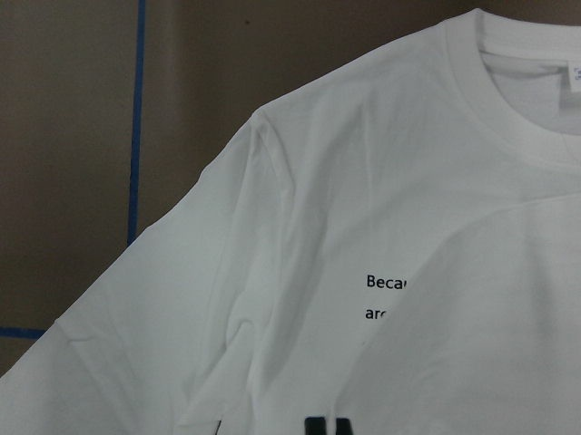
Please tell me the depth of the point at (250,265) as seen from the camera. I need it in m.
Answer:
About 0.35 meters
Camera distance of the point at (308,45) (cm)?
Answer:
About 35 centimeters
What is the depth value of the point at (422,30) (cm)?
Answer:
About 32 centimeters
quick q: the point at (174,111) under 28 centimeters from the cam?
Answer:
No
